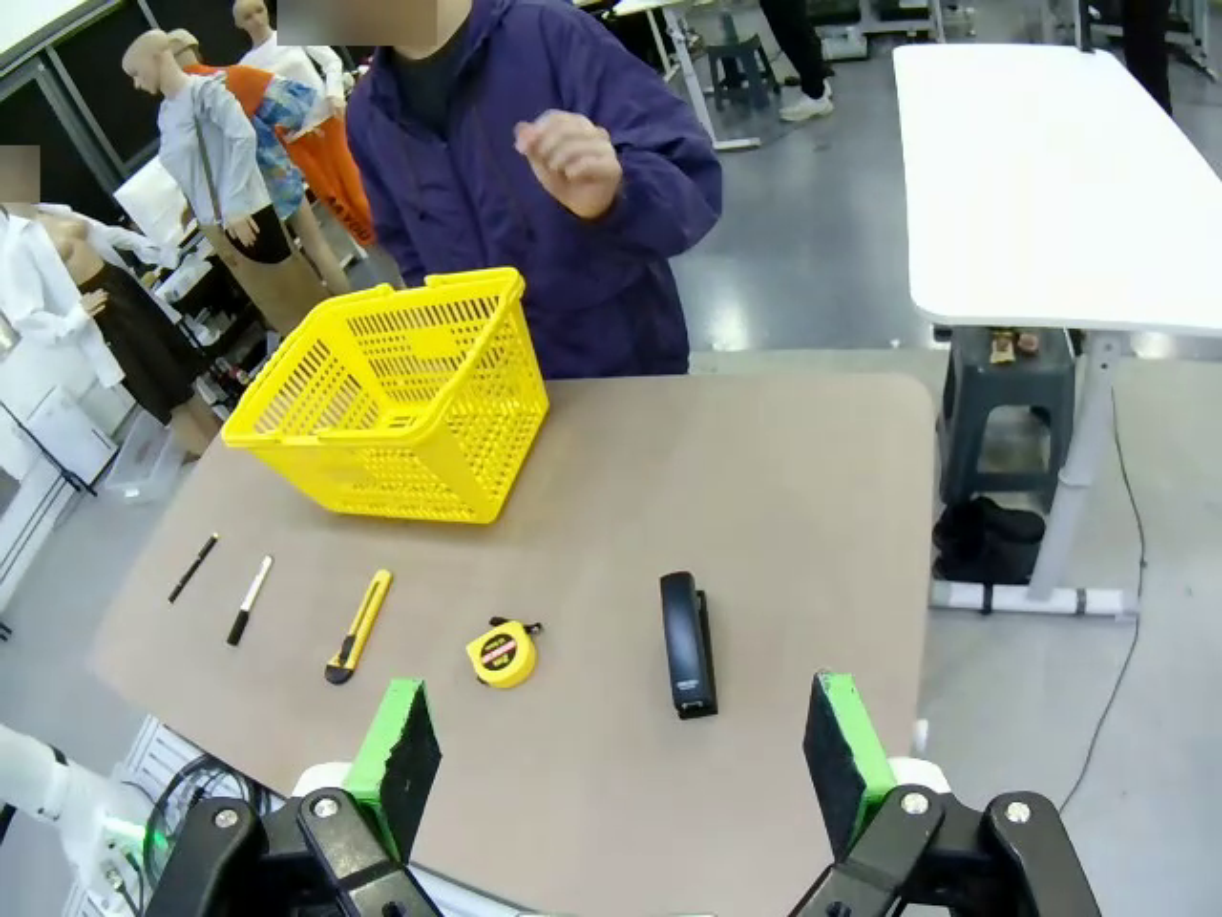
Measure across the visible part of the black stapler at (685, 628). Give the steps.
True span: about 12.1 cm
Opposite edges: (679, 571), (696, 716)
Apparent span = sqrt((696 - 679)^2 + (716 - 571)^2) = 146 px
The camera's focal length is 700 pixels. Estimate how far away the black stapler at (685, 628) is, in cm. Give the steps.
Distance = focal length * true span / apparent span = 700 * 12.1 / 146 = 58.0 cm
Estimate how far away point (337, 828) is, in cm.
8.7
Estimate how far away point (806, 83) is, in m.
3.205
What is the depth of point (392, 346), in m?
0.885
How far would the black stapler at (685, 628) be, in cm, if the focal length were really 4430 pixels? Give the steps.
Distance = focal length * true span / apparent span = 4430 * 12.1 / 146 = 367.1 cm
